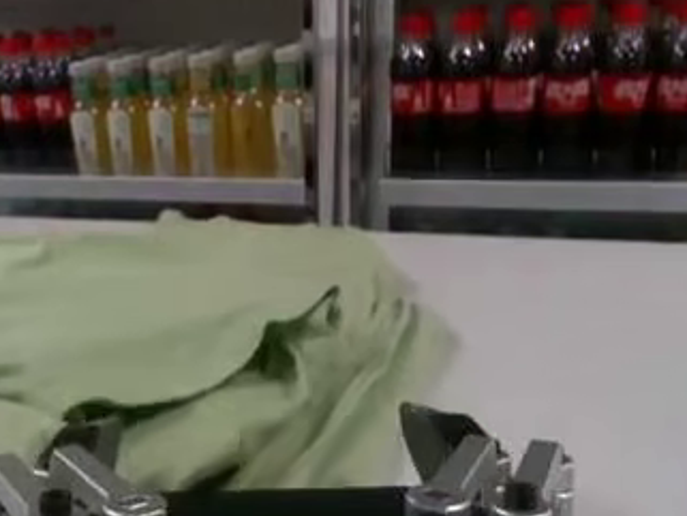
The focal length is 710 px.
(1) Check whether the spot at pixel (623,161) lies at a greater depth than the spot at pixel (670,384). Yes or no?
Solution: Yes.
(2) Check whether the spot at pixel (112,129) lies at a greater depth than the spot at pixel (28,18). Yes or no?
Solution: No.
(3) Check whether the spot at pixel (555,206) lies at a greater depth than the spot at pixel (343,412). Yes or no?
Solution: Yes.
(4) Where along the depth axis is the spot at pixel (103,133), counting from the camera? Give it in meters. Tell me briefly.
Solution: About 1.167 m from the camera.
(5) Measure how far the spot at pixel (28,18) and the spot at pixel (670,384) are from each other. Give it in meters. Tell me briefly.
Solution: Approximately 1.504 m.
